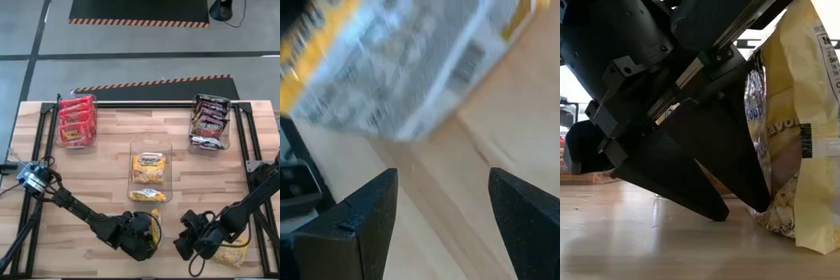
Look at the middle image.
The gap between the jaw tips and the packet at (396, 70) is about 2 inches.
